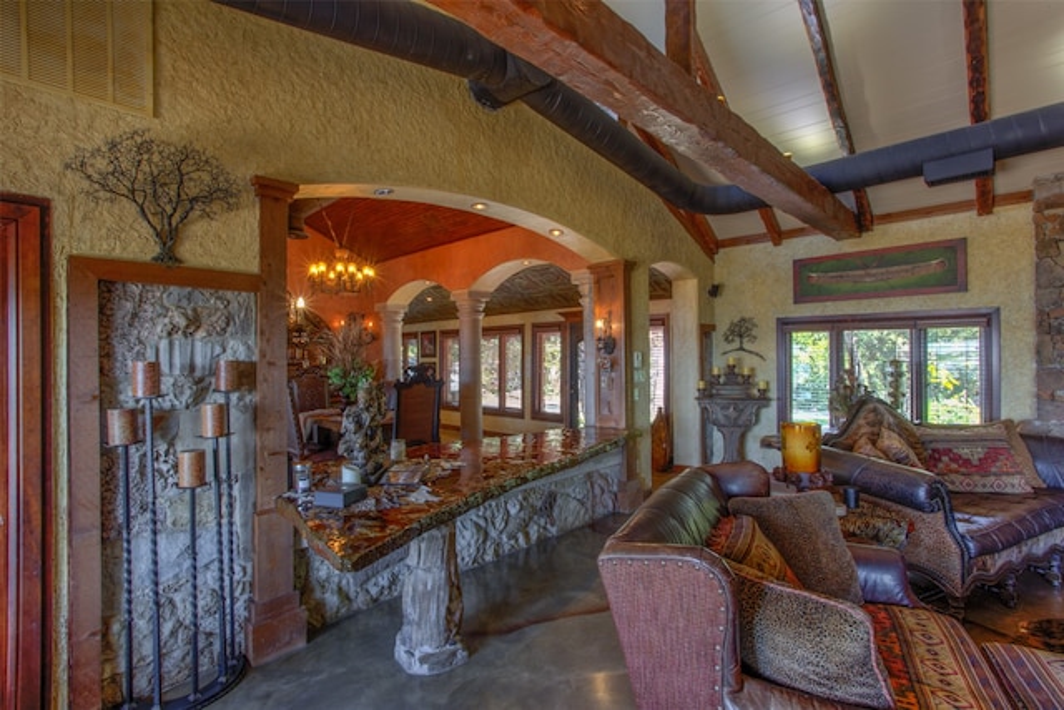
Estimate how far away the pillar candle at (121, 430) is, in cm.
191.9
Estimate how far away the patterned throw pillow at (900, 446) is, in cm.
333.7
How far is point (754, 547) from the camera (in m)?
1.705
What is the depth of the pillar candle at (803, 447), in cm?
258.4
